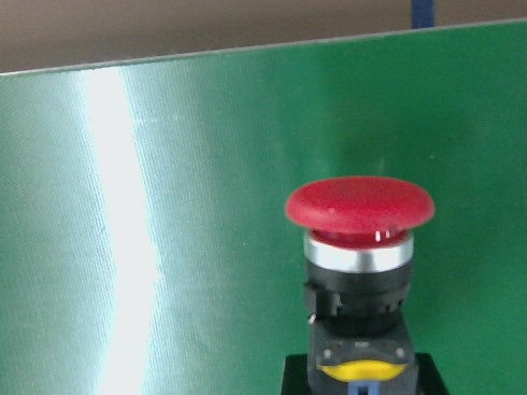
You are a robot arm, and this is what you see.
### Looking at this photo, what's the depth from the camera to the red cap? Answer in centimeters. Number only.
13.1

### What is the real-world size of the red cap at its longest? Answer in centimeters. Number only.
4.1

